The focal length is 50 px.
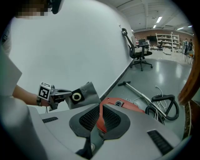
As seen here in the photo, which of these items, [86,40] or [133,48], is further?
[133,48]

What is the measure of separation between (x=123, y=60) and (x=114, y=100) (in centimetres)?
110.1

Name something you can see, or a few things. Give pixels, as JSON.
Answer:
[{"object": "bag", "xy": [86, 92]}]

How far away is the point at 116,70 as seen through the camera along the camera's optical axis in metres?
0.907

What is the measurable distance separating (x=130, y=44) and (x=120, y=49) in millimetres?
327

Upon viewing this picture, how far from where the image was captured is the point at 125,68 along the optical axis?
1187 millimetres

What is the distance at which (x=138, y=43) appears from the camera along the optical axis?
1.005m

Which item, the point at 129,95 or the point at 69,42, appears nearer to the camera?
the point at 69,42

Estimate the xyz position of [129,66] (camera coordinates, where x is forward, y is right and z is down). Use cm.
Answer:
(134.5, 89.8, -41.9)

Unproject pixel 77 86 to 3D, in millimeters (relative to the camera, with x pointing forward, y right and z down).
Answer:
(492, -260, 76)

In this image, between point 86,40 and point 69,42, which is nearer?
point 69,42

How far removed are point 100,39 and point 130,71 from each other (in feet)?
3.453

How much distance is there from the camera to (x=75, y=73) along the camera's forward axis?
45.5cm

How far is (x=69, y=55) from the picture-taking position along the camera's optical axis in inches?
14.98

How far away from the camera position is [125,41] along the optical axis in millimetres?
1040

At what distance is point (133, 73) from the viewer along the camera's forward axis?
3.430ft

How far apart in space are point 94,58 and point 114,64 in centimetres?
42.0

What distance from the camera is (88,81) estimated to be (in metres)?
0.564
